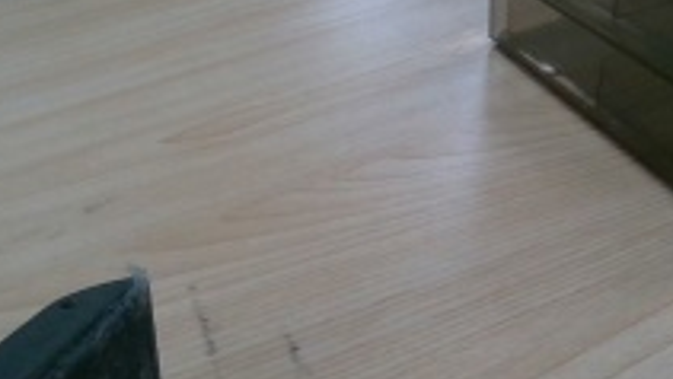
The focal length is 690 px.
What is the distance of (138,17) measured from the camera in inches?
14.39

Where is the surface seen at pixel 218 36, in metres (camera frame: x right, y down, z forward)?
(-0.054, -0.071, 0.340)

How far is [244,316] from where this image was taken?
0.204 metres

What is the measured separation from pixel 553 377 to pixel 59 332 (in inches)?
5.23

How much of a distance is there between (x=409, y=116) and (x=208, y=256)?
0.097m

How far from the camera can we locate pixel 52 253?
237 millimetres

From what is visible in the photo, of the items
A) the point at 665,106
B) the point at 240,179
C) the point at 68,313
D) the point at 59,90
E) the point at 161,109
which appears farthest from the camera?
the point at 59,90

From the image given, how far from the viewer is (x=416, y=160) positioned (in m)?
0.250

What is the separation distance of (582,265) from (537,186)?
3.9 centimetres

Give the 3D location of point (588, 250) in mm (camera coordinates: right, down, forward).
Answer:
(77, 18, 206)

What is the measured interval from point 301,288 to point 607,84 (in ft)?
0.417

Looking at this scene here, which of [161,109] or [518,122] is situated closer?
[518,122]

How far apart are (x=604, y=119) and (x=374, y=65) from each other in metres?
0.102

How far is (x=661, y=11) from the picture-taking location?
20.1 centimetres

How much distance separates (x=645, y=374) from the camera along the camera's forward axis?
0.556ft

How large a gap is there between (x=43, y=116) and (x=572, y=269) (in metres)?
0.224

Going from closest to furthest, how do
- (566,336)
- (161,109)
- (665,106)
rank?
(566,336), (665,106), (161,109)

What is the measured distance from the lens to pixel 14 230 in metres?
0.248

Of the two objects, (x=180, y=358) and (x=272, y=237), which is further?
(x=272, y=237)

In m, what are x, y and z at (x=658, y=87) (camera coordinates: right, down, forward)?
(0.101, -0.032, 0.213)

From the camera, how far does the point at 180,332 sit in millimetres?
203

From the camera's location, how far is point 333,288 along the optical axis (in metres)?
0.208
